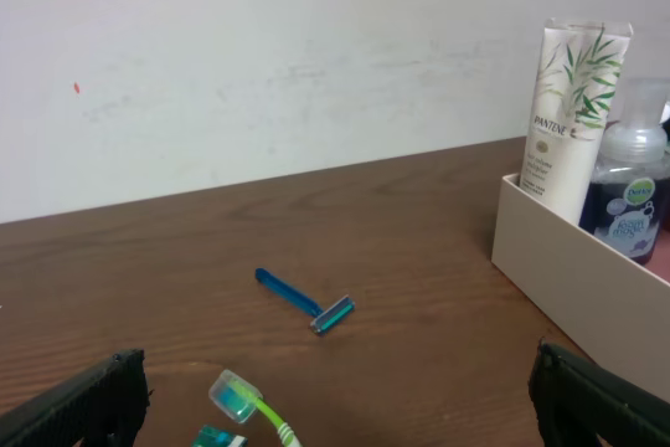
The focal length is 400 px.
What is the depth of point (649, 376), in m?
0.238
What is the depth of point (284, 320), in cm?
35.1
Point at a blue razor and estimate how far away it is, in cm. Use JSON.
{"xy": [329, 317], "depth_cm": 33.7}
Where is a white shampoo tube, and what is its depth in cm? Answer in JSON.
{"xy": [585, 45], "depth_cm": 26.0}
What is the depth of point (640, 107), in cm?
30.3
